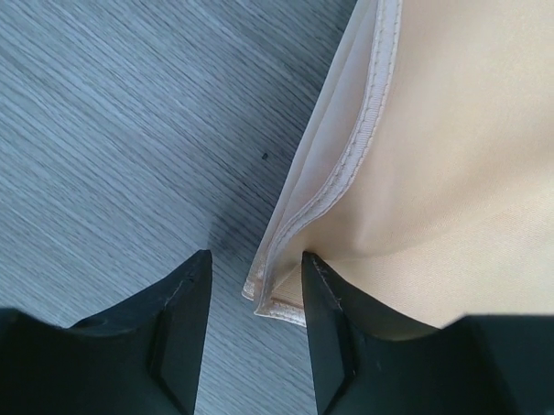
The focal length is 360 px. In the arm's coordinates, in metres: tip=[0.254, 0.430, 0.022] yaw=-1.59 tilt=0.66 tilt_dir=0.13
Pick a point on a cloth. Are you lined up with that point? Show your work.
Cloth: at (418, 188)
Where the gripper would land if it went straight down: (255, 262)
Error right in the image ≈ 0.061 m
Error up in the image ≈ 0.033 m
Image right, in the arm's axes = (cos(yaw), sin(yaw)) = (cos(-1.59), sin(-1.59)) = (-0.019, -1.000)
Image up, in the arm's axes = (-sin(yaw), cos(yaw)) = (1.000, -0.019)
Move = error right × image right + error up × image up = 0.061 × (-0.019, -1.000) + 0.033 × (1.000, -0.019) = (0.032, -0.062) m
Target = tip + move = (0.254, 0.430) + (0.032, -0.062) = (0.286, 0.368) m
Distance to move = √(0.032² + (-0.062)²) = 0.070 m
Lined up (within 0.02 m)? 0.070 ≥ 0.02, so no
